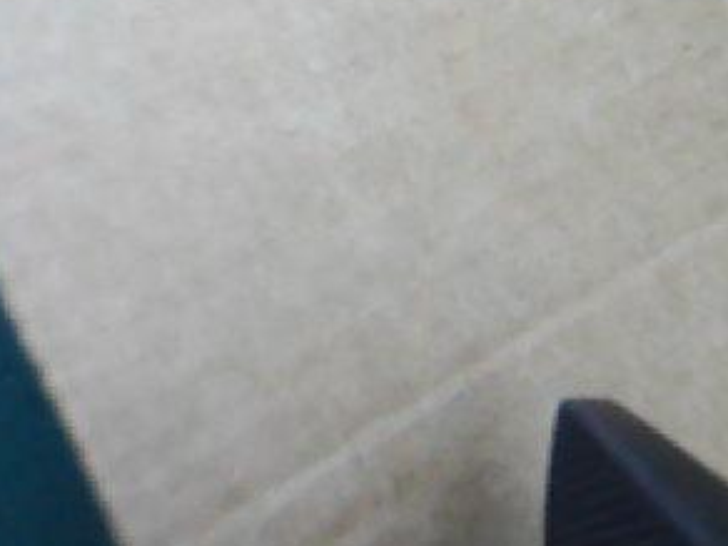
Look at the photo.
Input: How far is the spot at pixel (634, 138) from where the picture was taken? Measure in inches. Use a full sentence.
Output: From where the picture was taken, the spot at pixel (634, 138) is about 6.2 in away.
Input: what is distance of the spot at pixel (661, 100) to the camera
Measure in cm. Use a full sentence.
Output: The camera is separated from the spot at pixel (661, 100) by 16.1 cm.
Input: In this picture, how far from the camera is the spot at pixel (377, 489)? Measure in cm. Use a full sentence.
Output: The estimated depth of the spot at pixel (377, 489) from the camera is 13.2 cm.
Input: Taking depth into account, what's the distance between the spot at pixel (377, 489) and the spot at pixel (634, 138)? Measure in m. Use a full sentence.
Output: As the crow flies, the spot at pixel (377, 489) to the spot at pixel (634, 138) is 0.057 m.
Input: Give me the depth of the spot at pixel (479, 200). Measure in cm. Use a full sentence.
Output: From where the picture was taken, the spot at pixel (479, 200) is about 14.1 cm away.
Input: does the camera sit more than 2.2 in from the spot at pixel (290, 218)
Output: yes
